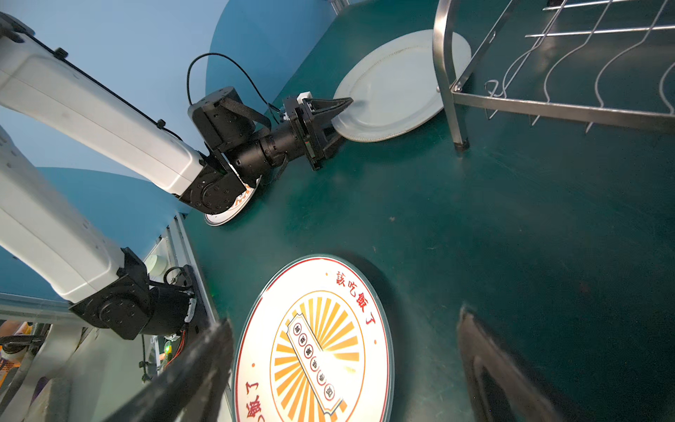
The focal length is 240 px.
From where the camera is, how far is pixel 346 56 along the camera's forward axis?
1.790 ft

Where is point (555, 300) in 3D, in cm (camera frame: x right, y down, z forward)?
(16.6, 7.8, 18.2)

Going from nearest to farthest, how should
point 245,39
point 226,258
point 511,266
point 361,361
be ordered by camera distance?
1. point 511,266
2. point 361,361
3. point 226,258
4. point 245,39

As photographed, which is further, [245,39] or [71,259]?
[245,39]

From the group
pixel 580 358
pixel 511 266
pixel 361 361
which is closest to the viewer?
pixel 580 358

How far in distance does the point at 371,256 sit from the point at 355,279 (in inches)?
1.38

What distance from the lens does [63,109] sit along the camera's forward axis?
239 millimetres

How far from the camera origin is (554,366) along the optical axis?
0.167 meters

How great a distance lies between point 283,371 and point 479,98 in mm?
325

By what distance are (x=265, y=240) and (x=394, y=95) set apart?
30.4 centimetres

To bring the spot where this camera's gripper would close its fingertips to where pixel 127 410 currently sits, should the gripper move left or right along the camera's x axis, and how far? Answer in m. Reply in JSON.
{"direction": "left", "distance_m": 0.049}

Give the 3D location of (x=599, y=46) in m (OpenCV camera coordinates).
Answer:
(0.276, -0.144, 0.250)

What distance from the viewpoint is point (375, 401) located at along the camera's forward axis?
200mm

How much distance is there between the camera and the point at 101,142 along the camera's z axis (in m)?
0.261

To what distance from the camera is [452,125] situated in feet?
0.850

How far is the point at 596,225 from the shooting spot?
0.621 ft

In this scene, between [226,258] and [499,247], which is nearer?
[499,247]

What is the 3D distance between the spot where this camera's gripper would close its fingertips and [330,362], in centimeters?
18.6

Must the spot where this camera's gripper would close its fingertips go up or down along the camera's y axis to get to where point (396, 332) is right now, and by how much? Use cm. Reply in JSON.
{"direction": "down", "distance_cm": 7.6}

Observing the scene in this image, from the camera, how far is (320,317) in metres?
0.272

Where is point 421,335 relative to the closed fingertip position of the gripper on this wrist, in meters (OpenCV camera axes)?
(0.077, 0.072, 0.123)

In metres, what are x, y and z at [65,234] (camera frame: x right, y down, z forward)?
(-0.302, 0.044, 0.261)

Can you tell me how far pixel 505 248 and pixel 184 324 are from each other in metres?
0.452

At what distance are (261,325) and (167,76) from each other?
0.544 metres

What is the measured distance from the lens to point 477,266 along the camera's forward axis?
0.720 feet

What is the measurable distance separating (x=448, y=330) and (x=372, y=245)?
0.363 feet

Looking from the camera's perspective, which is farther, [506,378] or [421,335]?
[421,335]
